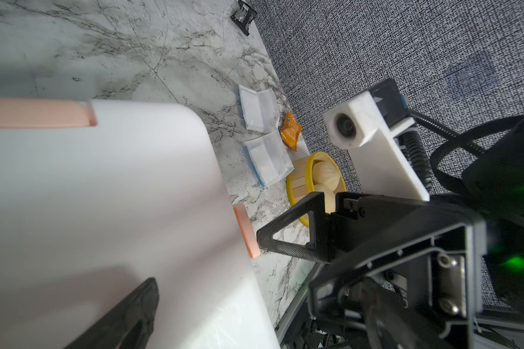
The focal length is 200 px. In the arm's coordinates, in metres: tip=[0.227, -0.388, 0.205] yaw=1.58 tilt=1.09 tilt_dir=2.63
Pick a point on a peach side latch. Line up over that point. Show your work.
Peach side latch: at (247, 232)
Spot straight below the gripper: (139, 275)
Gap right in the picture ≈ 0.037 m
Gap up in the picture ≈ 0.032 m
Picture right, in the arm's axes = (cos(yaw), sin(yaw)) = (cos(1.58), sin(1.58)) = (-0.009, 1.000)
Picture up, in the arm's axes = (-sin(yaw), cos(yaw)) = (-1.000, -0.009)
Move = gap right × picture right + gap up × picture up = 0.037 × (-0.009, 1.000) + 0.032 × (-1.000, -0.009) = (-0.032, 0.037) m
Target = tip + move = (0.227, -0.388) + (-0.032, 0.037) = (0.195, -0.351) m
Length of the move = √((-0.032)² + 0.037²) = 0.049 m
Lined up before moving (within 0.02 m)? 0.049 ≥ 0.02, so no
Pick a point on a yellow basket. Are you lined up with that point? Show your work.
Yellow basket: at (317, 154)
Spot straight below the gripper: (139, 275)
Gap right in the picture ≈ 0.312 m
Gap up in the picture ≈ 0.228 m
Picture right, in the arm's axes = (cos(yaw), sin(yaw)) = (cos(1.58), sin(1.58)) = (-0.009, 1.000)
Picture up, in the arm's axes = (-sin(yaw), cos(yaw)) = (-1.000, -0.009)
Move = gap right × picture right + gap up × picture up = 0.312 × (-0.009, 1.000) + 0.228 × (-1.000, -0.009) = (-0.231, 0.310) m
Target = tip + move = (0.227, -0.388) + (-0.231, 0.310) = (-0.004, -0.078) m
Length of the move = √((-0.231)² + 0.310²) = 0.387 m
Lined up (within 0.02 m)? 0.387 ≥ 0.02, so no
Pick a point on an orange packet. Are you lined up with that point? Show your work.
Orange packet: at (291, 132)
Spot straight below the gripper: (139, 275)
Gap right in the picture ≈ 0.279 m
Gap up in the picture ≈ 0.291 m
Picture right, in the arm's axes = (cos(yaw), sin(yaw)) = (cos(1.58), sin(1.58)) = (-0.009, 1.000)
Picture up, in the arm's axes = (-sin(yaw), cos(yaw)) = (-1.000, -0.009)
Move = gap right × picture right + gap up × picture up = 0.279 × (-0.009, 1.000) + 0.291 × (-1.000, -0.009) = (-0.294, 0.276) m
Target = tip + move = (0.227, -0.388) + (-0.294, 0.276) = (-0.067, -0.112) m
Length of the move = √((-0.294)² + 0.276²) = 0.403 m
Lined up (within 0.02 m)? 0.403 ≥ 0.02, so no
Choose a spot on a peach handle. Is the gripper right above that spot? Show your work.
Peach handle: at (24, 112)
Spot straight below the gripper: (139, 275)
Gap right in the picture ≈ -0.099 m
Gap up in the picture ≈ 0.068 m
Picture right, in the arm's axes = (cos(yaw), sin(yaw)) = (cos(1.58), sin(1.58)) = (-0.009, 1.000)
Picture up, in the arm's axes = (-sin(yaw), cos(yaw)) = (-1.000, -0.009)
Move = gap right × picture right + gap up × picture up = -0.099 × (-0.009, 1.000) + 0.068 × (-1.000, -0.009) = (-0.067, -0.100) m
Target = tip + move = (0.227, -0.388) + (-0.067, -0.100) = (0.160, -0.488) m
Length of the move = √((-0.067)² + (-0.100)²) = 0.120 m
Lined up (within 0.02 m)? 0.120 ≥ 0.02, so no
